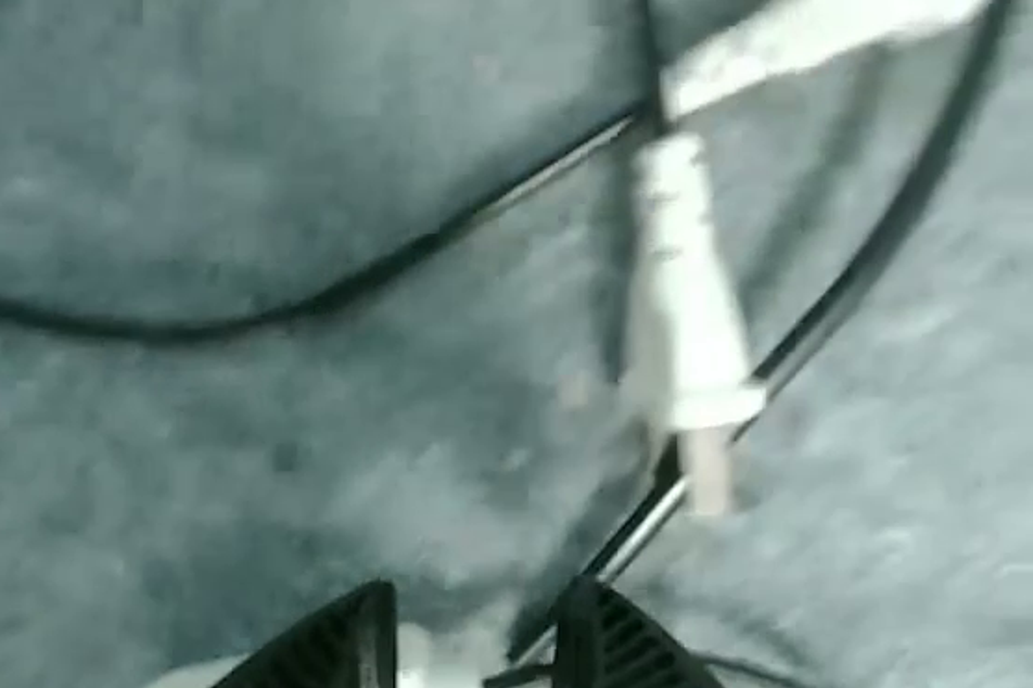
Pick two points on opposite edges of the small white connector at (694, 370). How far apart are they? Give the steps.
Physical span ≈ 5.5 cm
Edges: (639, 155), (729, 507)
Span in the image = √((729 - 639)² + (507 - 155)²) = 363 px
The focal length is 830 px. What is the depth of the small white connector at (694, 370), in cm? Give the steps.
Distance from the camera = focal length × physical span / span in the image = 830 × 5.5 / 363 = 12.6 cm
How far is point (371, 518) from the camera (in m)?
0.142
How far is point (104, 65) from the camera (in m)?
0.129
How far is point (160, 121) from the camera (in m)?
0.130
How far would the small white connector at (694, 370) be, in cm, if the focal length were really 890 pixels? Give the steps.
Distance from the camera = focal length × physical span / span in the image = 890 × 5.5 / 363 = 13.5 cm
